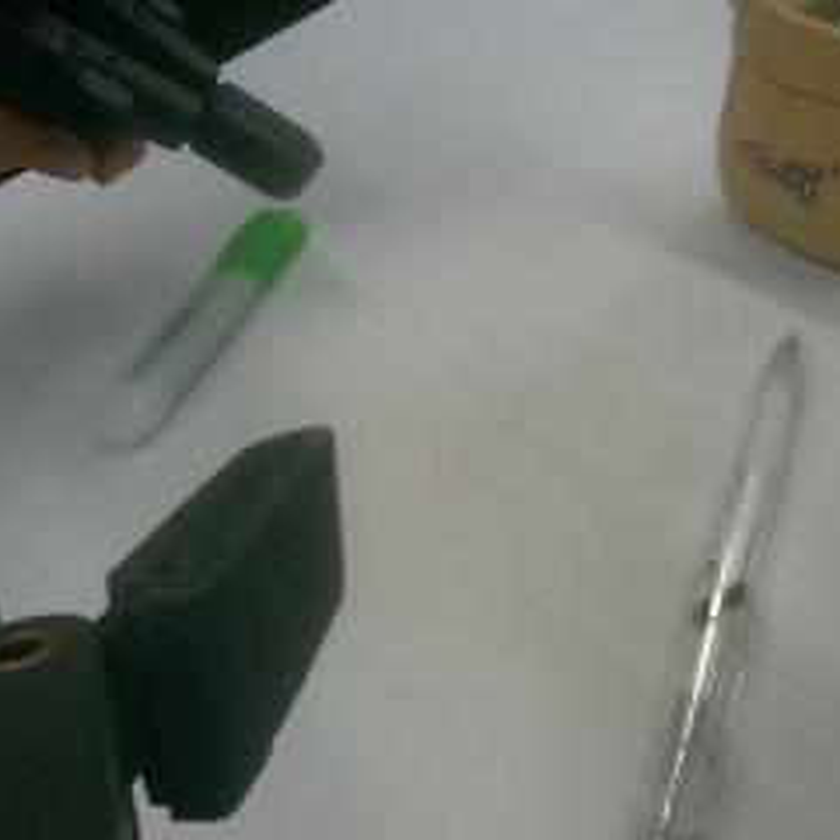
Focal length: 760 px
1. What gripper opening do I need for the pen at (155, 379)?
To grasp the pen at (155, 379), the gripper must open about 0.02 m.
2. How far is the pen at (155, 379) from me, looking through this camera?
The estimated depth of the pen at (155, 379) from the camera is 0.27 m.
